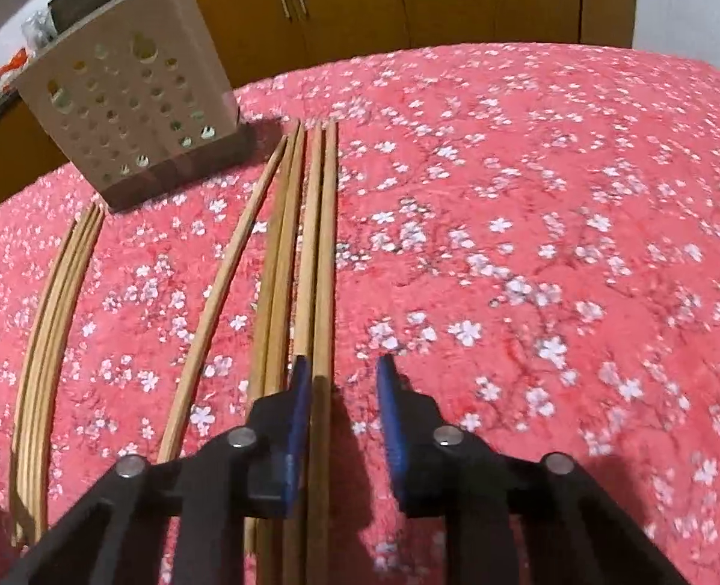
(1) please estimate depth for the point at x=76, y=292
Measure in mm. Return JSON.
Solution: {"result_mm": 200}
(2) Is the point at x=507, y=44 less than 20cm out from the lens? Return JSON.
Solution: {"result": false}
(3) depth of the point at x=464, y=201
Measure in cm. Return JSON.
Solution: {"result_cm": 18.4}
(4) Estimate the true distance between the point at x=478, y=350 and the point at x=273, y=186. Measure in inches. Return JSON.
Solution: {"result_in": 6.1}
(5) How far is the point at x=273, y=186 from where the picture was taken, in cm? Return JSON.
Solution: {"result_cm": 21.8}
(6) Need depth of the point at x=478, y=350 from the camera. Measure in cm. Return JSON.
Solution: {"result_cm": 13.9}
